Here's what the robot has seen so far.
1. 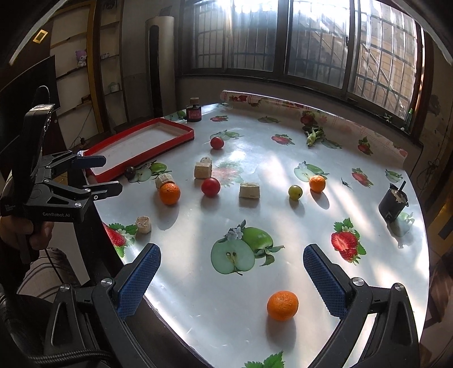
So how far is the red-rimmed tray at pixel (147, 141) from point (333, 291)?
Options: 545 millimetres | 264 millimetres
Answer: 545 millimetres
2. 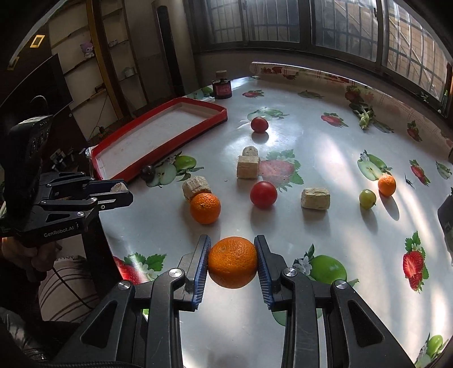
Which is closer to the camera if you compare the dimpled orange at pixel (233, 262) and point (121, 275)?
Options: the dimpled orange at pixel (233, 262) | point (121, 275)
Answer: the dimpled orange at pixel (233, 262)
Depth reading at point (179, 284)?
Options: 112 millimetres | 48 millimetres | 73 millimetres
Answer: 73 millimetres
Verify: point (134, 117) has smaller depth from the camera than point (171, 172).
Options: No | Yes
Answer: No
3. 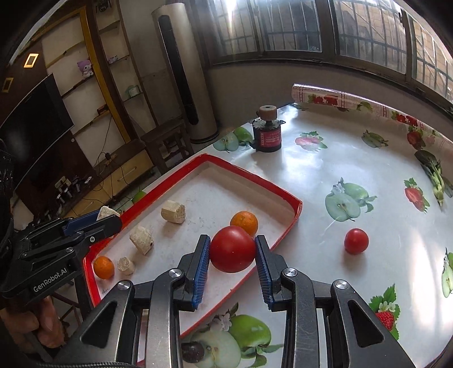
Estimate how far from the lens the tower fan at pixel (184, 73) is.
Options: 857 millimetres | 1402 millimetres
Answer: 1402 millimetres
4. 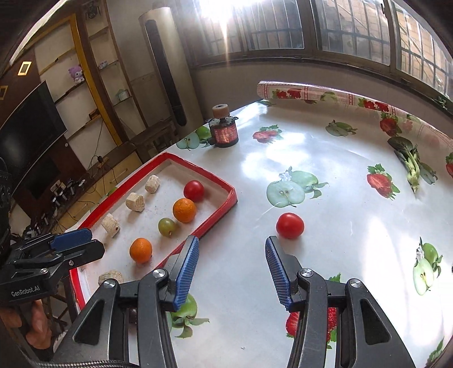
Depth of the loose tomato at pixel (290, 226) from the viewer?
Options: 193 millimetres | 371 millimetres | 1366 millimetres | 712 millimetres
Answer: 193 millimetres
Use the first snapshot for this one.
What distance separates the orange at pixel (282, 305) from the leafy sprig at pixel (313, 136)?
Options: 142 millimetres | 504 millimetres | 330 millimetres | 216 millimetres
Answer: 504 millimetres
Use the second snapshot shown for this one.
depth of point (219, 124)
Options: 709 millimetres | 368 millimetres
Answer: 368 millimetres
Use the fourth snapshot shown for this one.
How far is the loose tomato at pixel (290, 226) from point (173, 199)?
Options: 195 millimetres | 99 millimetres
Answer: 195 millimetres
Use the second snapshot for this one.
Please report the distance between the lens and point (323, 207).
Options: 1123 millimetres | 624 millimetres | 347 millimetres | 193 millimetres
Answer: 193 millimetres
